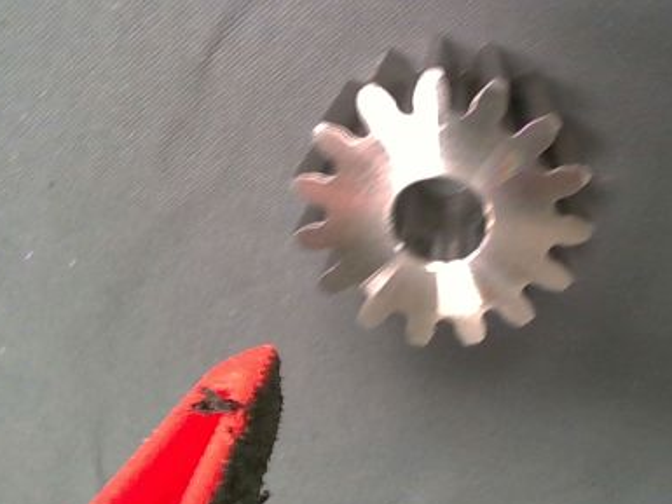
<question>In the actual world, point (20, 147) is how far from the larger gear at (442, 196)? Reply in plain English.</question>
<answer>9.3 cm</answer>
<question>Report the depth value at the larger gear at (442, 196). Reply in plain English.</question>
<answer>It's 11.7 cm away.</answer>
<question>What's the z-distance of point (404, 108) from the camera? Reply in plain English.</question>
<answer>Close to 10.7 cm.</answer>
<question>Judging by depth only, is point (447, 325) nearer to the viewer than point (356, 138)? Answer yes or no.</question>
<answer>No</answer>
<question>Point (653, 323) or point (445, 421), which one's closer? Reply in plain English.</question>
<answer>Closer: point (653, 323)</answer>
